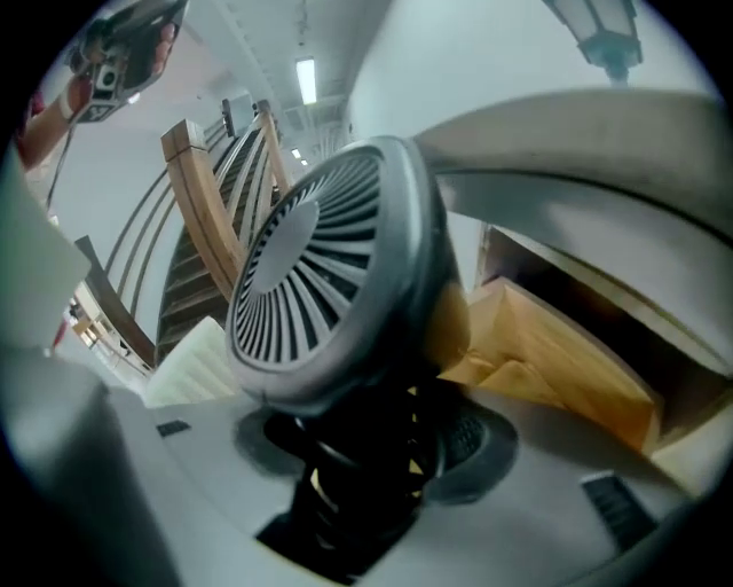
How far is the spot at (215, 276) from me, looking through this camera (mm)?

~706 mm

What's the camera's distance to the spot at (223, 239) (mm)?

~661 mm

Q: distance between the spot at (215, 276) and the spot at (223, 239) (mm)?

~201 mm

